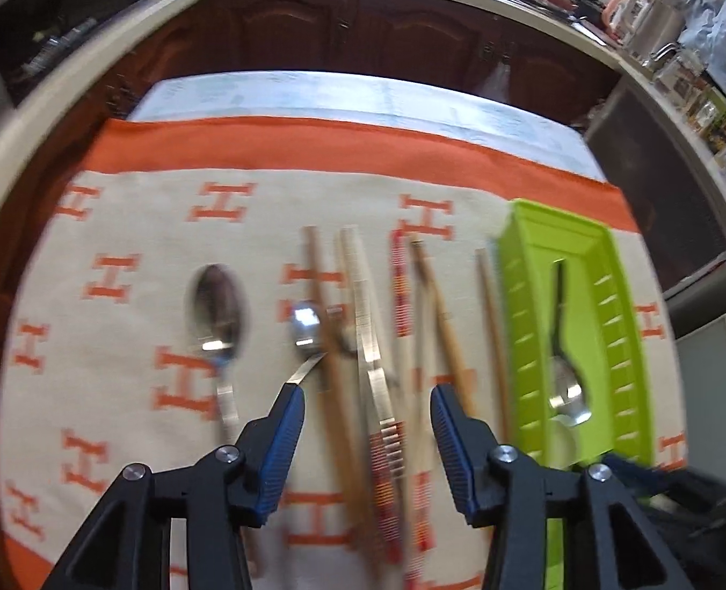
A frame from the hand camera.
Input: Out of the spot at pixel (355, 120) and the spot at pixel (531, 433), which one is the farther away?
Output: The spot at pixel (355, 120) sits farther back.
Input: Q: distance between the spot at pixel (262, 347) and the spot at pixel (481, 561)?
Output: Around 20.6 centimeters.
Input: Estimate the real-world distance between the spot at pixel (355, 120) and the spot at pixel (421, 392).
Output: It's about 27.8 centimeters.
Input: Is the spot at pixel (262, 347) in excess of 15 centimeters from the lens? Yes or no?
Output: yes
